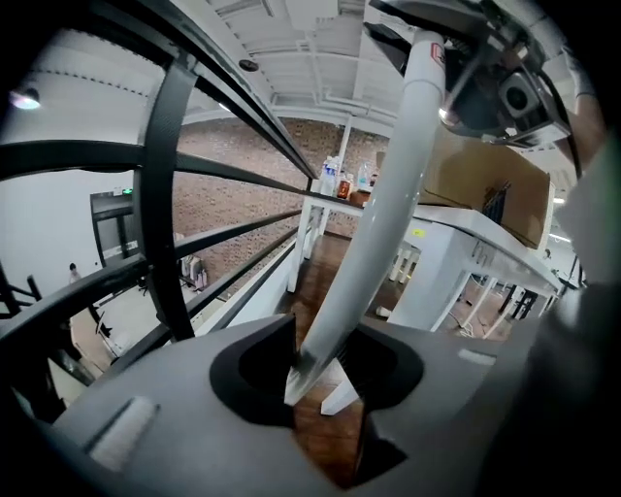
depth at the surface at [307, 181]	291 centimetres.
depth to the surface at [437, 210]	18 centimetres.
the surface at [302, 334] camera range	76 centimetres.
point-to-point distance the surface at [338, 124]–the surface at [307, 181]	137 centimetres.
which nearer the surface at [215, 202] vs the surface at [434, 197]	The surface at [434, 197].
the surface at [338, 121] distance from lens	245 centimetres.
